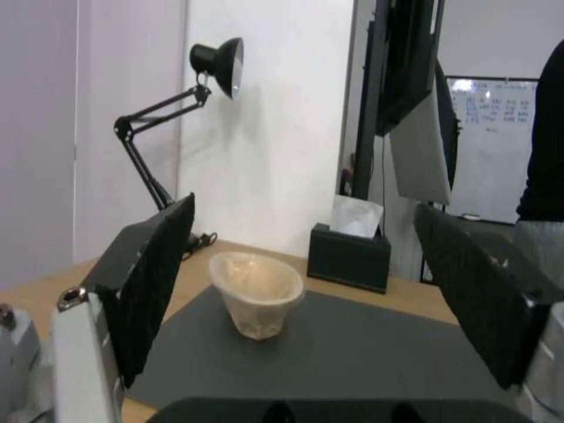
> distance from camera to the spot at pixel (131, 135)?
78.2 cm
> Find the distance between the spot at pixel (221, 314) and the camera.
51.3 cm
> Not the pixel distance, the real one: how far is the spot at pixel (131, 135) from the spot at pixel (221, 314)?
50.5 cm
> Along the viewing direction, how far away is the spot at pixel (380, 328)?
54.8 cm
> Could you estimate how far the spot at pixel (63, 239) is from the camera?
101.5 cm
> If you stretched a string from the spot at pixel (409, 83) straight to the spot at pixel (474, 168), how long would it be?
208.9 cm
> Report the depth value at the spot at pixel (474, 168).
245.7 cm
